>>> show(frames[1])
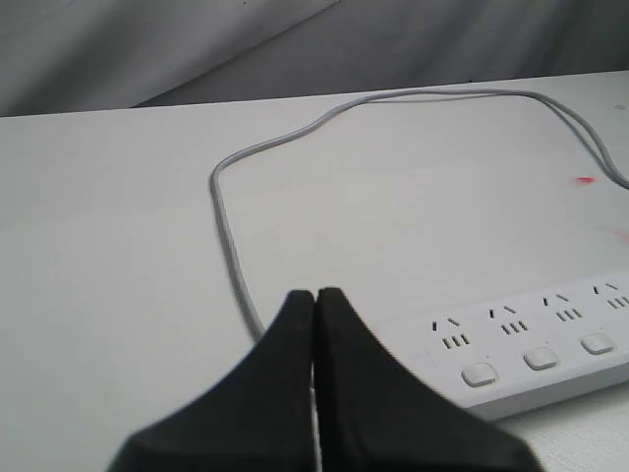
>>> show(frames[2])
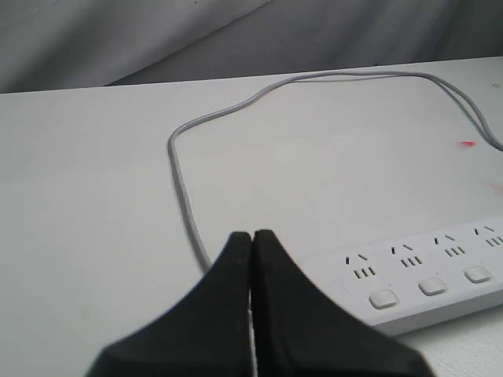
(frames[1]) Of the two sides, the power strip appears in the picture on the right.
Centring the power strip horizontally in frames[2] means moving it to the left.
